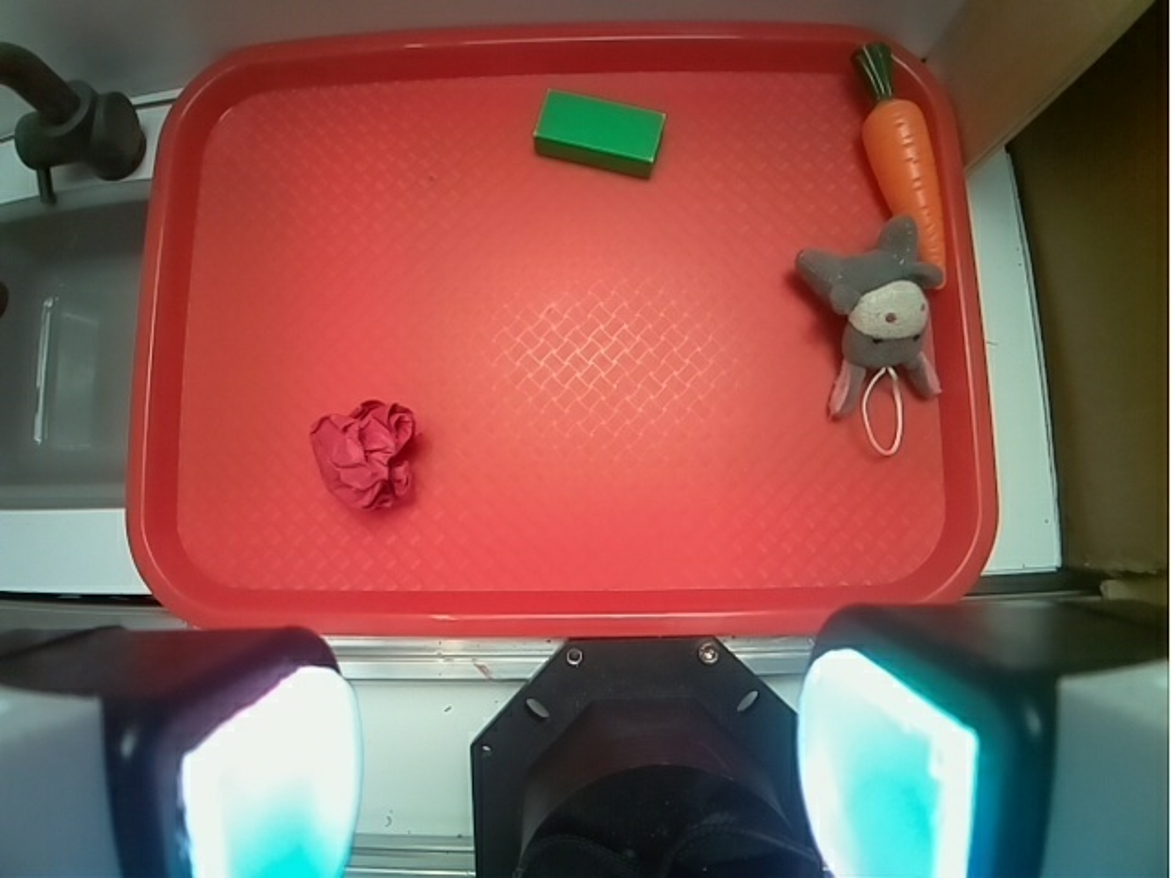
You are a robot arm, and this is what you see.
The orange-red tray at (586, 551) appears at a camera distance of 31.5 centimeters.
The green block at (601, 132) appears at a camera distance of 33.0 centimeters.
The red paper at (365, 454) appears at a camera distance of 30.2 centimeters.
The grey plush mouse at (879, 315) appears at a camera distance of 28.7 centimeters.
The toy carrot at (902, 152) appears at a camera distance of 31.1 centimeters.
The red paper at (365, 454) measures 4.7 centimeters across.
